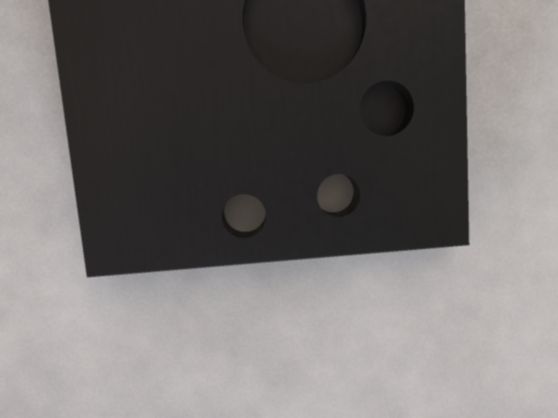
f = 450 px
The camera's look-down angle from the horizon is 82 degrees.
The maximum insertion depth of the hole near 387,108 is 8 millimeters.
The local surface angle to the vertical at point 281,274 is 90 degrees.
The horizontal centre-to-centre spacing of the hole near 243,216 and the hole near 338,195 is 27 millimeters.
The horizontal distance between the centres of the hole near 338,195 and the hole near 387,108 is 27 millimeters.
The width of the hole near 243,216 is 12 millimeters.
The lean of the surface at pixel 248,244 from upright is 90 degrees.
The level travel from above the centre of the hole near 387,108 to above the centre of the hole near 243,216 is 50 millimeters.
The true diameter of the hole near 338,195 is 12 millimeters.
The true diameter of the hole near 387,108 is 15 millimeters.
